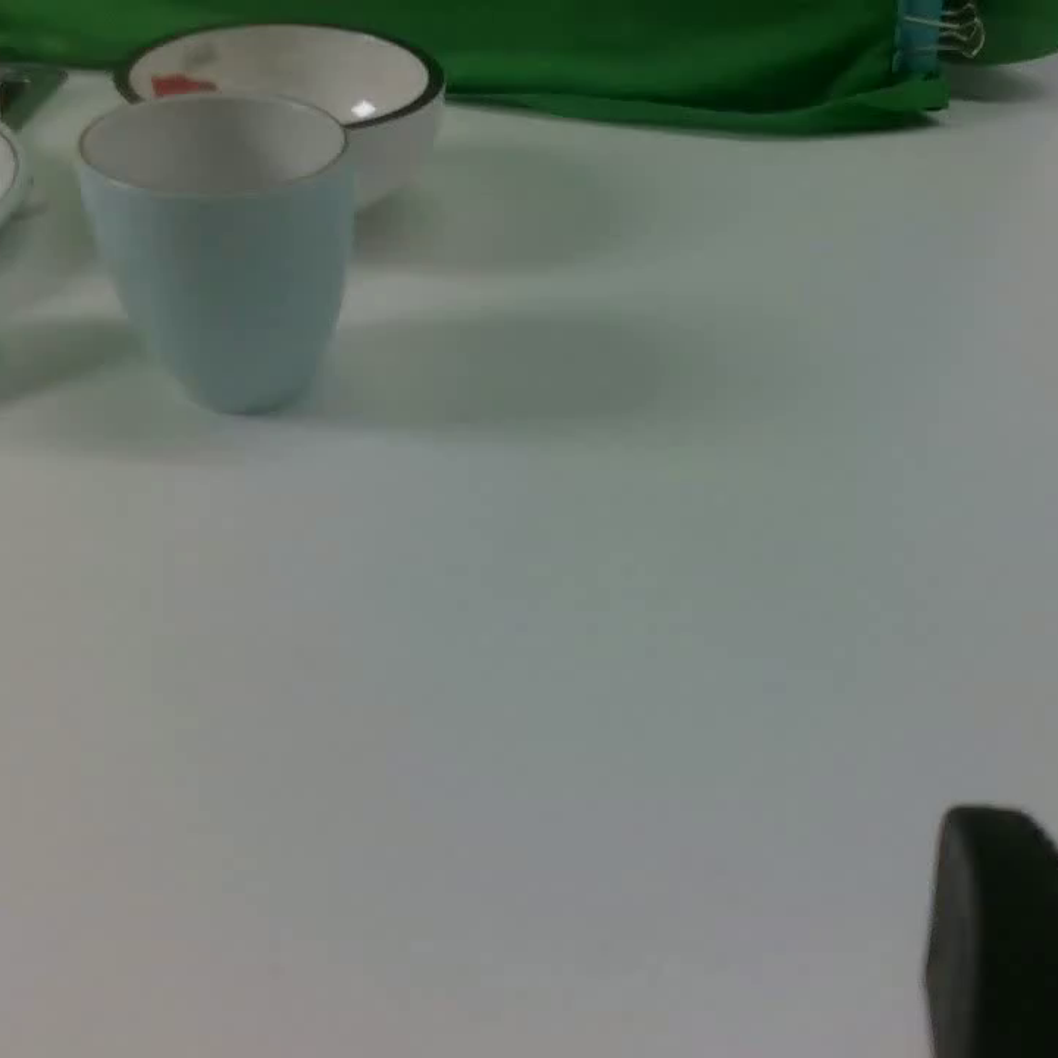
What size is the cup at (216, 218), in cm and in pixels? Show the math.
Physical span ≈ 9.3 cm
Opposite edges: (216, 93), (216, 409)
Span in pixels = 409 - 93 = 316 px
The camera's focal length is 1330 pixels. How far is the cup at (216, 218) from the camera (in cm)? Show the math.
Depth = focal length · physical span / span in pixels = 1330 · 9.3 / 316 = 39.1 cm
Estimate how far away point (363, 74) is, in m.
0.505
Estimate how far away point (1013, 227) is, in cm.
54.6
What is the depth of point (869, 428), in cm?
42.1
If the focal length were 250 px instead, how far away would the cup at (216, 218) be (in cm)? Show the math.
Depth = focal length · physical span / span in pixels = 250 · 9.3 / 316 = 7.4 cm
